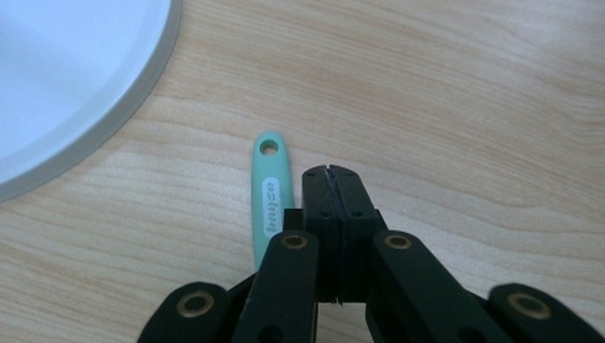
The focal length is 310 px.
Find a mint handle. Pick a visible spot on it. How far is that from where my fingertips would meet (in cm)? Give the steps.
Where the fingertips would meet: pixel (326, 189), depth ≈ 11.2 cm
Mint handle: pixel (268, 195), depth ≈ 12.7 cm
Forward = object depth − fingertip depth = 12.7 − 11.2 = 1.5 cm
Right of the fingertips ≈ -2.2 cm
Down from the fingertips ≈ 0.3 cm
Total distance = √(forward² + right² + down²) = √(1.5² + (-2.2)² + 0.3²) = 2.7 cm
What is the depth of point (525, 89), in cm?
15.0
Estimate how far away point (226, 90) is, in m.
0.152
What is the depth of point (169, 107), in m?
0.149
